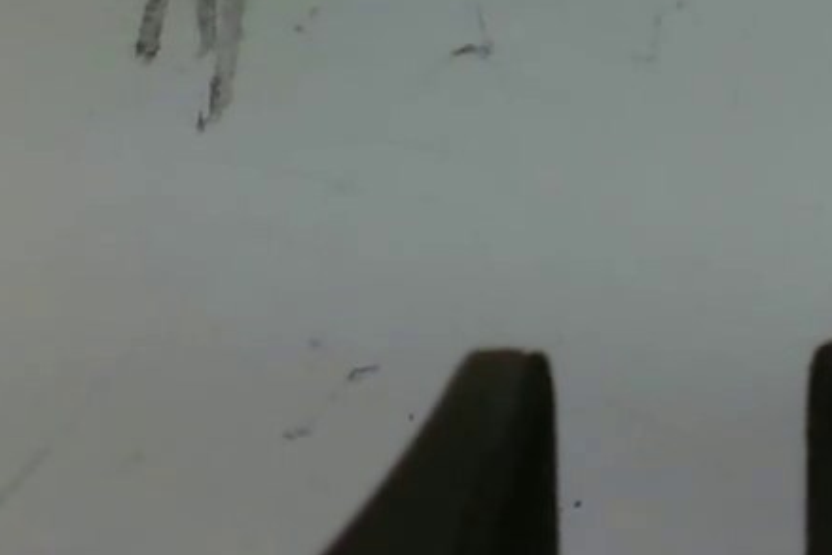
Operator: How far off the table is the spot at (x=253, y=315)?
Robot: It's 0.0 cm up.
